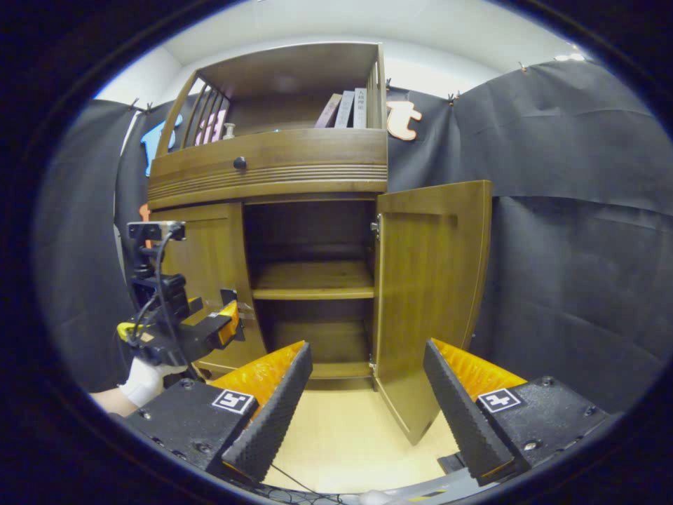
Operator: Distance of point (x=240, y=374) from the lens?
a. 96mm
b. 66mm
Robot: a.
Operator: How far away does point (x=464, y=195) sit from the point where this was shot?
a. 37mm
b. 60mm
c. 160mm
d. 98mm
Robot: c.
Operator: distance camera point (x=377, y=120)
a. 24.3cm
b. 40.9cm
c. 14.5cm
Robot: b.
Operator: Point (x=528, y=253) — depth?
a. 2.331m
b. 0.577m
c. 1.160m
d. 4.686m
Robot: b.
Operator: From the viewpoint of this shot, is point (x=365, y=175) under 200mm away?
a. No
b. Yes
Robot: a.
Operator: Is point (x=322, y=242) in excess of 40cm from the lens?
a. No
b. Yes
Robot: b.
